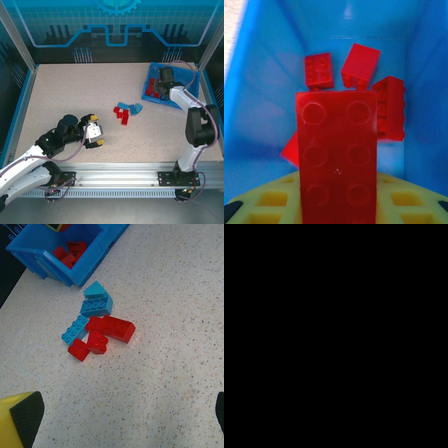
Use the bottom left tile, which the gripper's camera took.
Input: Sideways move to line up with the blue tray near [96, 256], please. Answer in metres.
Output: 0.081 m left
Input: How much more must the gripper move forward for its fingers to be level with the blue tray near [96, 256]? Answer in metres.
Output: roughly 0.402 m
Input: Please tell me how far I should go up or down in the gripper frame to center on the blue tray near [96, 256]. Answer in metres.
Output: 0.044 m up
